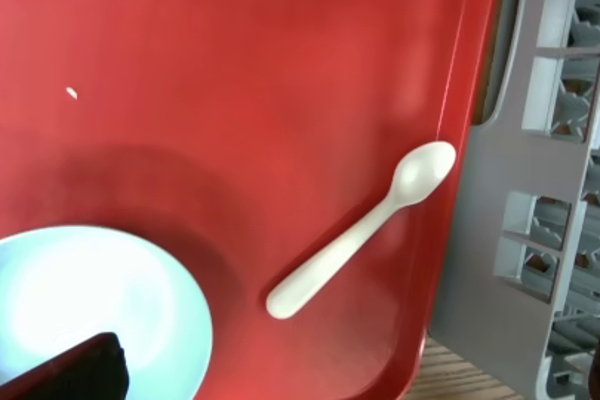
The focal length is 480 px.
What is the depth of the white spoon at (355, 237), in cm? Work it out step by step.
Physical size ≈ 15.7 cm
Opposite edges: (277, 317), (449, 143)
Size in pixels = √((449 - 277)² + (317 - 143)²) = 245 px
Depth = focal length · physical size / size in pixels = 480 · 15.7 / 245 = 30.8 cm
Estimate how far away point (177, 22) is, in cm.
24.1
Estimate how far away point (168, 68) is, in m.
0.243
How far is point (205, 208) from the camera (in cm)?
26.6
